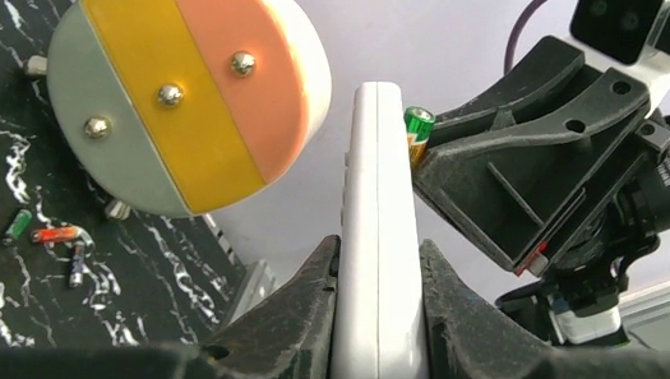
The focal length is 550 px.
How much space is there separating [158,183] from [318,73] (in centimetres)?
19.0

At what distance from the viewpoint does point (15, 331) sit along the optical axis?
44.1cm

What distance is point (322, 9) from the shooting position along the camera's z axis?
2.348ft

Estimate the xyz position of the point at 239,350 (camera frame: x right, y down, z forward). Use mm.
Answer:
(-13, 22, 79)

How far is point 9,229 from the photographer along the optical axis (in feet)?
1.524

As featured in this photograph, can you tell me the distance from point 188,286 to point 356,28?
15.16 inches

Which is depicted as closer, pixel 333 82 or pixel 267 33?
pixel 267 33

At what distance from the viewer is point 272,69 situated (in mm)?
502

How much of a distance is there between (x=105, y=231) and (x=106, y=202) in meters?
0.035

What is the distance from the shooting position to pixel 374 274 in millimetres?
103

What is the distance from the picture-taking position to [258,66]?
0.503 meters

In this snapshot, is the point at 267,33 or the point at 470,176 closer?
the point at 470,176

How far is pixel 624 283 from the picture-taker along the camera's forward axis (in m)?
0.365

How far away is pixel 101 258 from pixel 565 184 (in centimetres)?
46.7

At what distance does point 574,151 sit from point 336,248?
0.137 meters

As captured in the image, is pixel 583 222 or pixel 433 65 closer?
pixel 583 222

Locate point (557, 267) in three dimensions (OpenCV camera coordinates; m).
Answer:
(0.138, 0.048, 0.330)

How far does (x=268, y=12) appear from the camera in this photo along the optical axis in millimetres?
492

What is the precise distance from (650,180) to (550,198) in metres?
0.104

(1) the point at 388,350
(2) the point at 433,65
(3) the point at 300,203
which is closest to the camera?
(1) the point at 388,350

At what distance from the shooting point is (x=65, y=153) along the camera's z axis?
56.7 cm

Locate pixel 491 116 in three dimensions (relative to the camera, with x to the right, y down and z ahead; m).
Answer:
(0.065, -0.030, 0.222)

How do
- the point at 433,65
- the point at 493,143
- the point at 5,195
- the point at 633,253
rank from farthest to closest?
the point at 433,65 → the point at 5,195 → the point at 633,253 → the point at 493,143
